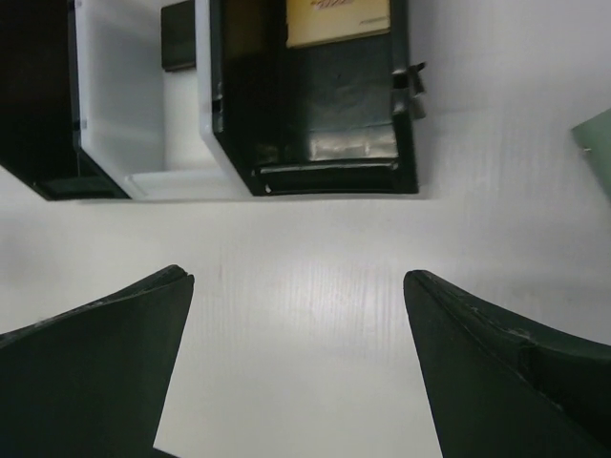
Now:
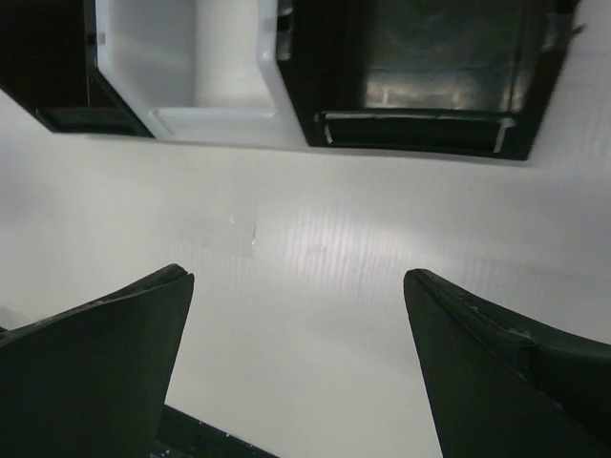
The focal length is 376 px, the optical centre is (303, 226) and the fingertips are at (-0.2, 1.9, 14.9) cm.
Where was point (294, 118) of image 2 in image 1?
[237, 175]
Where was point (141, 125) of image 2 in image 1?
[119, 189]
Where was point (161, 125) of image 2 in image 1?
[136, 188]
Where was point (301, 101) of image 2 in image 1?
[238, 161]
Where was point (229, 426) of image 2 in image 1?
out of view
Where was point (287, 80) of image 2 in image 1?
[225, 146]
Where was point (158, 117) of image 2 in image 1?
[132, 182]
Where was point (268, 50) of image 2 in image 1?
[208, 125]
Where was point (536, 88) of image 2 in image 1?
[399, 140]
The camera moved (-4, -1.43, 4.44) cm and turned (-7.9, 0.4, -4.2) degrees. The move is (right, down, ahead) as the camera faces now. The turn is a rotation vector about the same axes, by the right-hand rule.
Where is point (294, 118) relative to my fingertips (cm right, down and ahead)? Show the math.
In image 1: (237, 175)
Lens distortion: small
With the camera's turn undone = (237, 175) rotated by (7.9, -0.4, 4.2) degrees = (238, 116)
Disparity in x = 238 - 294 = -56 px
Pixels from centre = 238 - 303 = -65 px
Depth = (focal length * move right - pixels from centre * move ahead) / disparity = (376 * (-4) - (-65) * 4.44) / (-56) = (-1504 - (-288.6)) / (-56) = -1215.4 / (-56) = 21.7 cm
Right of the camera = (x - centre x) * depth / focal length = (294 - 303) * 21.7 / 376 = -0.5 cm
Down from the camera = (y - centre y) * depth / focal length = (118 - 226) * 21.7 / 376 = -6.2 cm
From the fingertips = (right, down, depth) - fingertips = (-0.5, -6.2, 21.7) - (-0.2, 1.9, 14.9) = (-0.3, -8.1, 6.8) cm
Between the fingers? no
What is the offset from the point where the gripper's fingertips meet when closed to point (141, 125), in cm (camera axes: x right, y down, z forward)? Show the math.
In image 1: (119, 189)
Lens distortion: small
With the camera's turn undone = (119, 189) rotated by (7.9, -0.4, 4.2) degrees = (116, 121)
Disparity in x = 116 - 141 = -25 px
Pixels from centre = 116 - 303 = -187 px
Depth = (focal length * move right - pixels from centre * move ahead) / disparity = (376 * (-4) - (-187) * 4.44) / (-25) = (-1504 - (-830.28)) / (-25) = -673.72 / (-25) = 26.9 cm
Right of the camera = (x - centre x) * depth / focal length = (141 - 303) * 26.9 / 376 = -11.6 cm
Down from the camera = (y - centre y) * depth / focal length = (125 - 226) * 26.9 / 376 = -7.2 cm
From the fingertips = (right, down, depth) - fingertips = (-11.6, -7.2, 26.9) - (-0.2, 1.9, 14.9) = (-11.4, -9.1, 12.0) cm
Between the fingers? no
